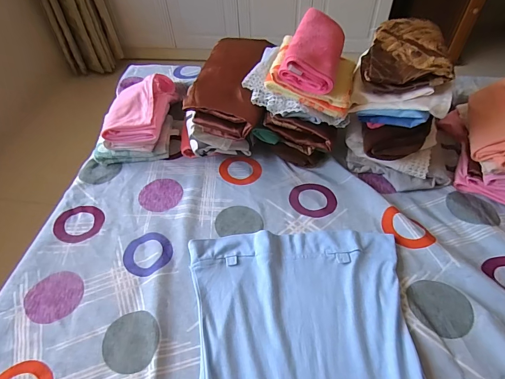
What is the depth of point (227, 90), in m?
0.671
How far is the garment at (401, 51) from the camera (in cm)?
61.9
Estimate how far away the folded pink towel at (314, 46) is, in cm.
60.3
